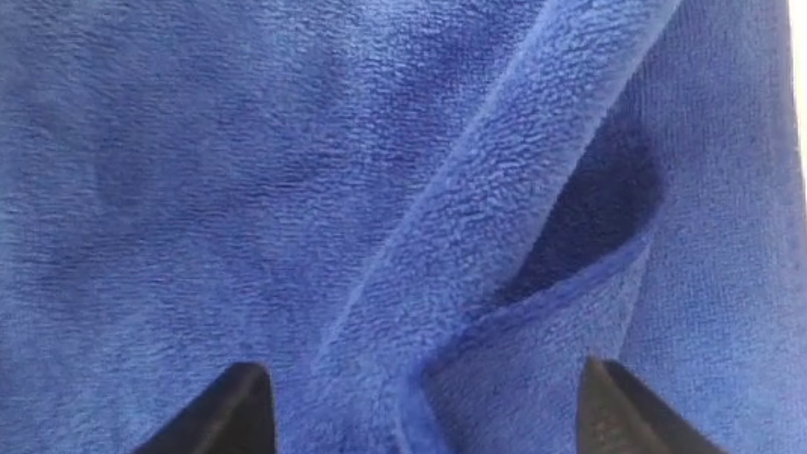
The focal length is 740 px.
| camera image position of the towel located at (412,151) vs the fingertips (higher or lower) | higher |
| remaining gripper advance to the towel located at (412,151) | 0.049 metres |
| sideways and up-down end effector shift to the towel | left: 0.002 metres, then up: 0.030 metres |
